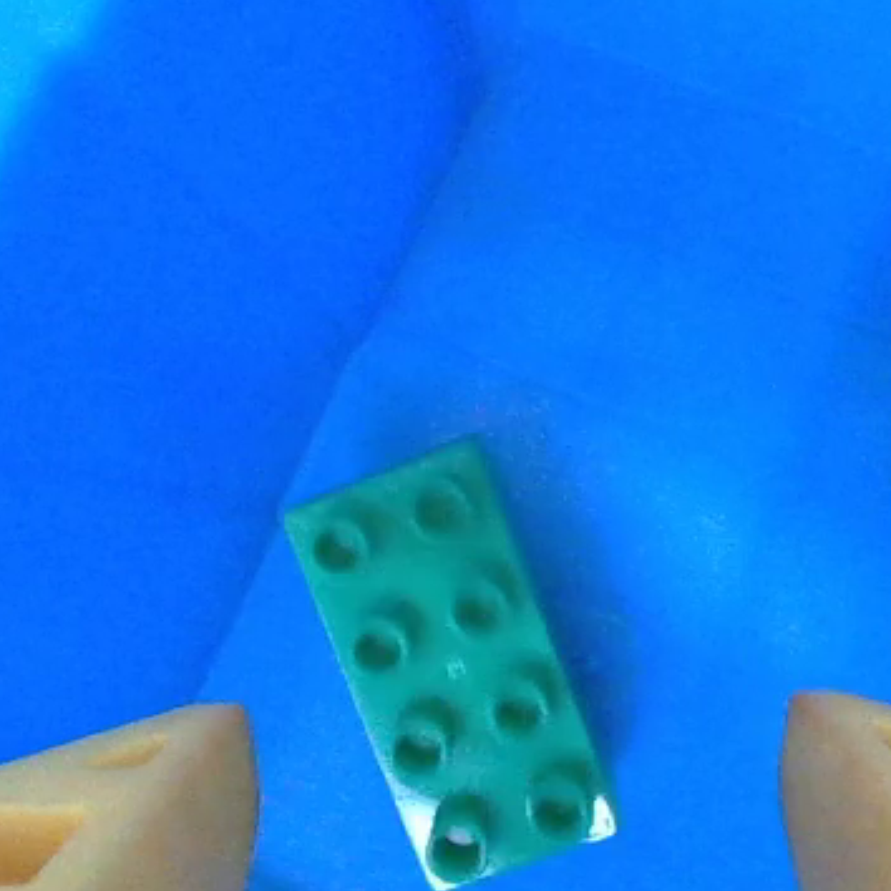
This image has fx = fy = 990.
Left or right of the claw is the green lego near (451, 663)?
left
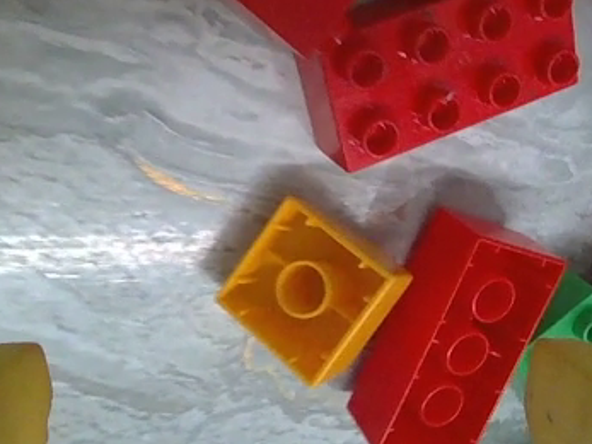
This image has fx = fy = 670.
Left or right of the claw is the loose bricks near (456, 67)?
right
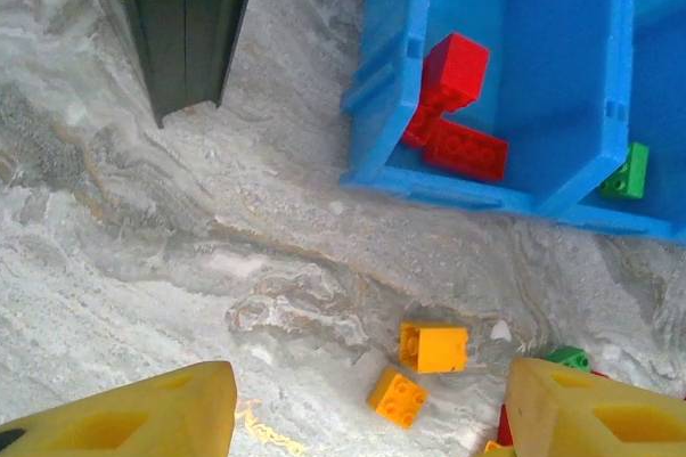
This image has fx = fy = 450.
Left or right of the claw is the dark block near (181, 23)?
left
